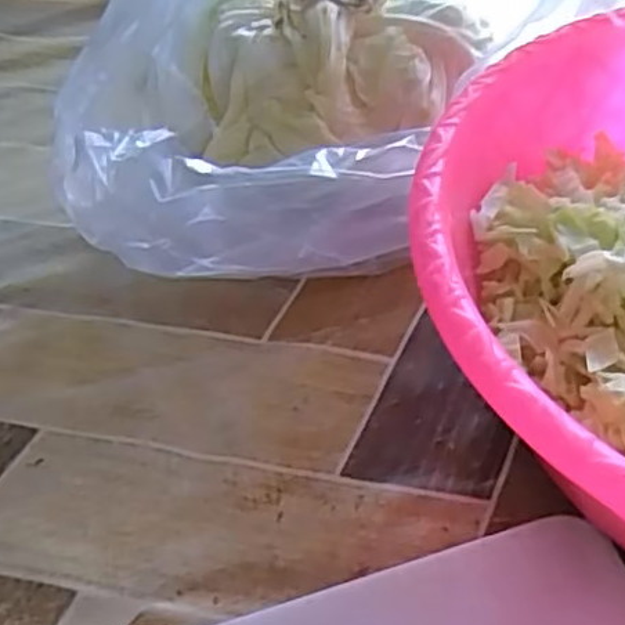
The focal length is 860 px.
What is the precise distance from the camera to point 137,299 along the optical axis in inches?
14.24

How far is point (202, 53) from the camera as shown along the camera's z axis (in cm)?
40.7

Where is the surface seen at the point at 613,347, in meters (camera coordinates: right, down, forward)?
(0.089, 0.010, 0.253)

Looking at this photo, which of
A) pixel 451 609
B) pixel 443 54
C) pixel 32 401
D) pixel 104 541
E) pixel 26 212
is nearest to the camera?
pixel 451 609

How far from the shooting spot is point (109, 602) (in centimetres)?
27.5

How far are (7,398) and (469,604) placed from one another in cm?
18.6

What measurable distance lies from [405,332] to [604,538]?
109 mm

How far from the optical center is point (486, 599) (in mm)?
259

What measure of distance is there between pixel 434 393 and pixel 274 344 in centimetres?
6.6

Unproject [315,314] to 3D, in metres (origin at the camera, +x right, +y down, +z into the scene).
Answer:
(0.002, 0.000, 0.351)

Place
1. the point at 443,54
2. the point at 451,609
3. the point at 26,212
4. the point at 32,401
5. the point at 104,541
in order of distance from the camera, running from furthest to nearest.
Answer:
the point at 26,212 > the point at 443,54 > the point at 32,401 > the point at 104,541 > the point at 451,609

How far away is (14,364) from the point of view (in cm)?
34.6

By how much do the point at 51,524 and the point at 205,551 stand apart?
0.054 m

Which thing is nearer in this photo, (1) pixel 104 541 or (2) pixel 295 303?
(1) pixel 104 541

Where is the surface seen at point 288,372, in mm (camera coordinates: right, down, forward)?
(-9, 22, 331)

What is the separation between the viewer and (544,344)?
26.6cm

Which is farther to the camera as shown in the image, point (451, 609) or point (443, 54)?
point (443, 54)

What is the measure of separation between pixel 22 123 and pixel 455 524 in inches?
12.35

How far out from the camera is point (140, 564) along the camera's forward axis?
11.16 inches

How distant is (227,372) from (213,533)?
0.067 meters

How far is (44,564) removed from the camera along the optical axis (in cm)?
28.6

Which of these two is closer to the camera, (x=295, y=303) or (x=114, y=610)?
(x=114, y=610)

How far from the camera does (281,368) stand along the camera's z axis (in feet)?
1.092
